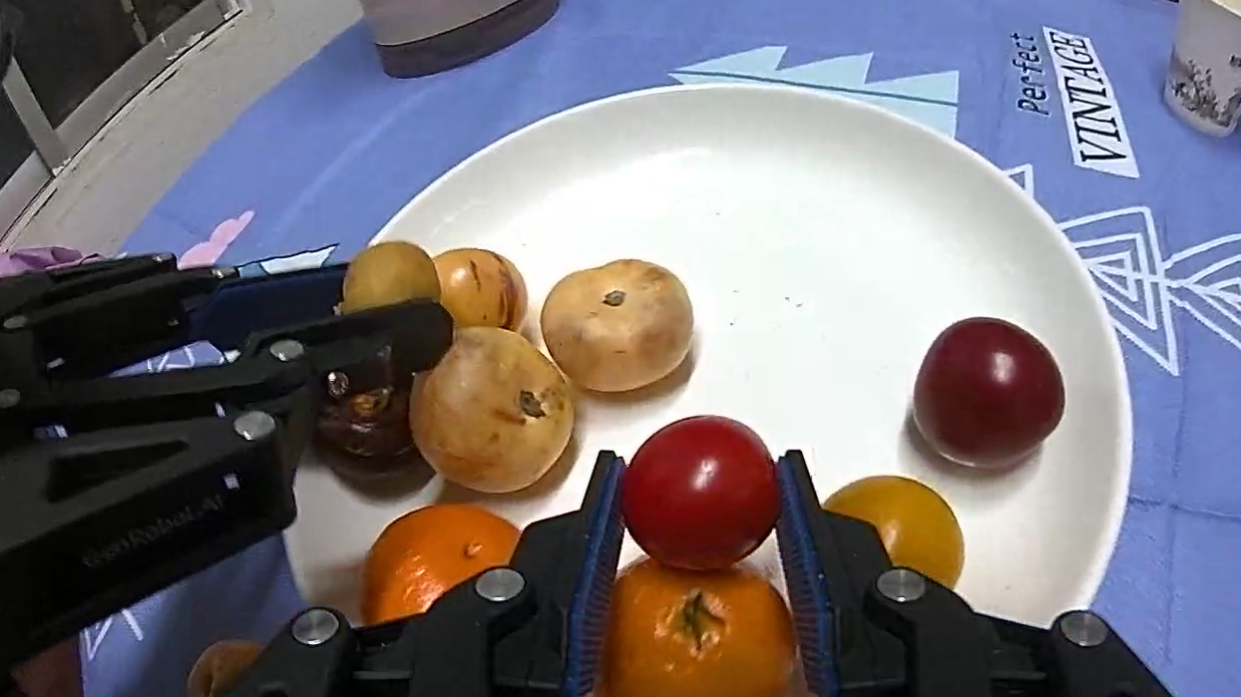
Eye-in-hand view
<question>To end up at the orange at pixel (695,648), does the dark brown fruit at pixel (368,425) have to move farther from the camera or closer to it?</question>
<answer>closer</answer>
<question>Toward which side of the image, left or right, must the dark brown fruit at pixel (368,425) move to be horizontally centred?</question>
<answer>right</answer>
<question>Toward the dark brown fruit at pixel (368,425): must the yellow-orange fruit at pixel (906,524) shift left or right in the frame?</question>
<answer>left</answer>
<question>Express, in the camera's frame, the shift needed to bring the yellow-orange fruit at pixel (906,524) to the location of the orange at pixel (695,648): left/right, up/down, forward/back. Answer in cm.</question>
<answer>left 4.4, then down 2.0, then back 1.4</answer>
<question>For reaching the red tomato at pixel (700,492), does the orange at pixel (695,648) go up or down in the picture?</question>
<answer>up</answer>
<question>With the orange at pixel (695,648) as the fixed target, is the dark red plum moved down or up in the image?</question>
<answer>down</answer>
